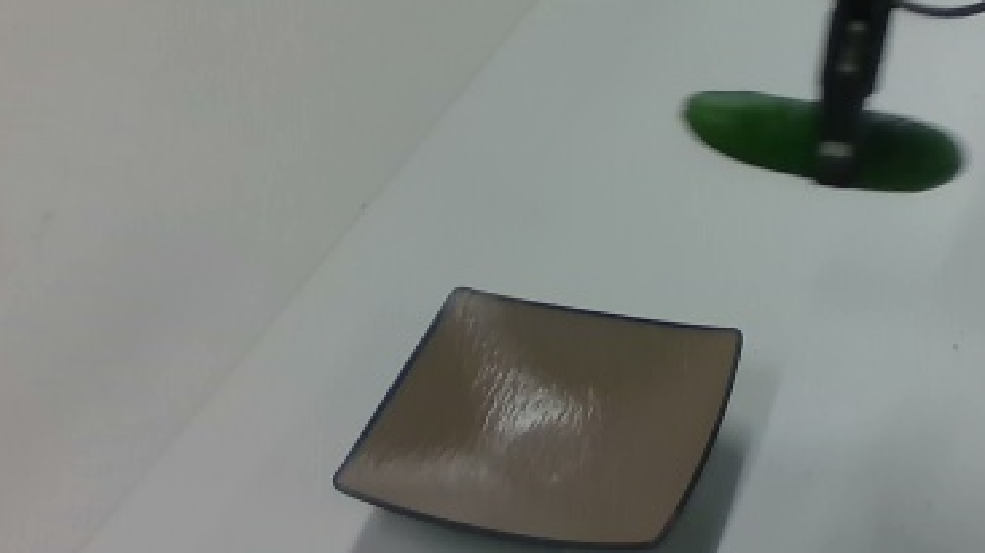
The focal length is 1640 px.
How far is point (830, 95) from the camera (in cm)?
88.5
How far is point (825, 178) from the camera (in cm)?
94.9
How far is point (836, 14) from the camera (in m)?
0.91
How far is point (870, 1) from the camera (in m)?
0.88
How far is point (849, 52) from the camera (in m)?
0.88
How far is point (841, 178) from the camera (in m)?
0.94
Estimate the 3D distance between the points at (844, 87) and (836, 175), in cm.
8.0
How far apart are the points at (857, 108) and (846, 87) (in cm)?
1.7
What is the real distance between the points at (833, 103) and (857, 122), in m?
0.02
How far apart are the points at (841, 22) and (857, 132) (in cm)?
6.2
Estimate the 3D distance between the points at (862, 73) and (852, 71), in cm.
0.6
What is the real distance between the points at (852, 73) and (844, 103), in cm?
2.3
